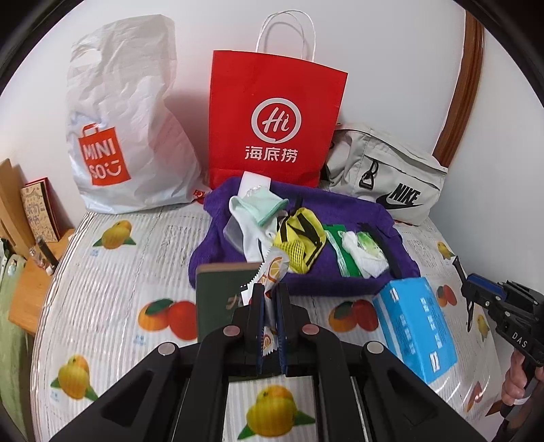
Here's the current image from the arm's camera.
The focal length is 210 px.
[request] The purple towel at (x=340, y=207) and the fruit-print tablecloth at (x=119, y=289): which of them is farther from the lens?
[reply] The purple towel.
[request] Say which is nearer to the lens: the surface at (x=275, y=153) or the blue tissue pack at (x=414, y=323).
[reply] The blue tissue pack at (x=414, y=323).
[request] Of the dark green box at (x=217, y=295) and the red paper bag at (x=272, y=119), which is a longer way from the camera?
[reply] The red paper bag.
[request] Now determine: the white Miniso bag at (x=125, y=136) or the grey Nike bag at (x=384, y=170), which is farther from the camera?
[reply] The grey Nike bag.
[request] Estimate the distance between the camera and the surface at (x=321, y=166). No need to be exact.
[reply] 398 millimeters.
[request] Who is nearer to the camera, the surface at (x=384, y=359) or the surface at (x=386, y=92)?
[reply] The surface at (x=384, y=359).
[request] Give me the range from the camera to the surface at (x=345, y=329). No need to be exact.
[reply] 247 millimeters.
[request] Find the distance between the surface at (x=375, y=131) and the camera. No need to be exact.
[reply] 334 millimeters.
